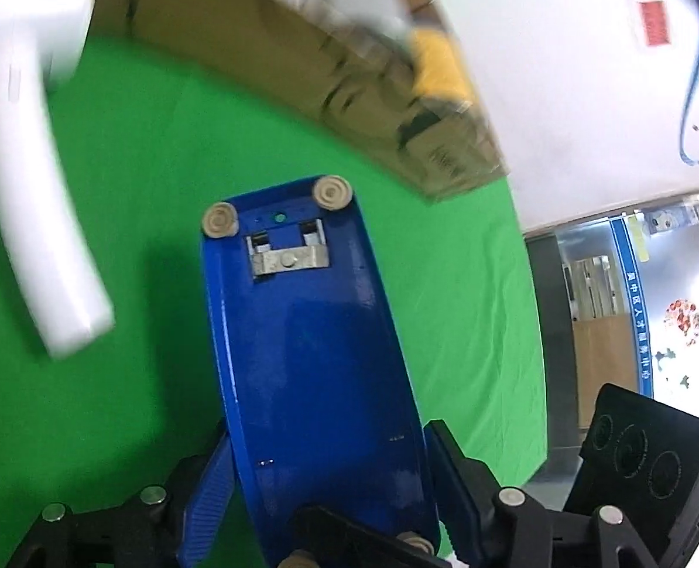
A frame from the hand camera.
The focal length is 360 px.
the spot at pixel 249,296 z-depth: 12.1 centimeters
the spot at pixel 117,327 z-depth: 11.3 centimeters
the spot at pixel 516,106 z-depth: 119.9 centimeters
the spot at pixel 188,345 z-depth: 13.4 centimeters
